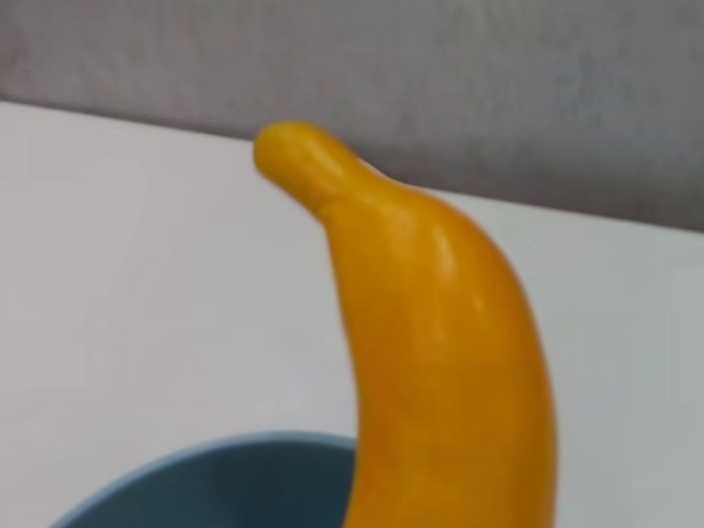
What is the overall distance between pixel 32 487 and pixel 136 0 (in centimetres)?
39.2

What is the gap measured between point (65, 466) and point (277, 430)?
102 mm

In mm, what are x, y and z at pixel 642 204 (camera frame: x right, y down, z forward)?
(190, -39, 551)

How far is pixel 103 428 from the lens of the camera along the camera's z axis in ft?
1.400

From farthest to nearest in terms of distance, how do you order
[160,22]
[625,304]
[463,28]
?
[160,22] → [463,28] → [625,304]

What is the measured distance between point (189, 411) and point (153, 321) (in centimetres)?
8.6

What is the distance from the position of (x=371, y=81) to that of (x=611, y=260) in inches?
8.36

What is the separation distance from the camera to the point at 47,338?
1.624ft

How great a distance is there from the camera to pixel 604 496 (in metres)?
0.356

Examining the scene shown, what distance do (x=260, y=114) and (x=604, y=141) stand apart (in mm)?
266

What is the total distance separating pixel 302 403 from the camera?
425 millimetres

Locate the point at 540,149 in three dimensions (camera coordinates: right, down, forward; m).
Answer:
(0.126, -0.076, 0.560)

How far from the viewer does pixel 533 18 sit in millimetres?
508

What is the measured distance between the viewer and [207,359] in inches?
18.22

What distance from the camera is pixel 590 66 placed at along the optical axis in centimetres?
50.9

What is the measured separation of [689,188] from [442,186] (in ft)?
0.569

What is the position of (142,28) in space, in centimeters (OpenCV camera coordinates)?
(-16.1, -18.1, 66.4)

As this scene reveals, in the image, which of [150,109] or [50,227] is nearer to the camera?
[50,227]

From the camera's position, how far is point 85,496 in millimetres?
391

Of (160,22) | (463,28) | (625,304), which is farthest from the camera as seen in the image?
(160,22)

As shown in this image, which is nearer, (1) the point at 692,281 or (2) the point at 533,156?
(1) the point at 692,281

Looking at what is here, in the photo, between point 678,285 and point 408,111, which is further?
point 408,111

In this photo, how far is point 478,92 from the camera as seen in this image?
556 mm
